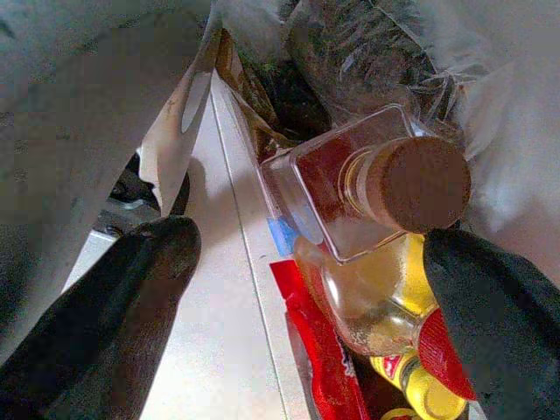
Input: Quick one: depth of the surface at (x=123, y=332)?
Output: 6.2 cm
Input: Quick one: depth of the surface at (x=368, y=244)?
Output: 14.7 cm
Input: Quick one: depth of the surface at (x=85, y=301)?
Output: 6.3 cm
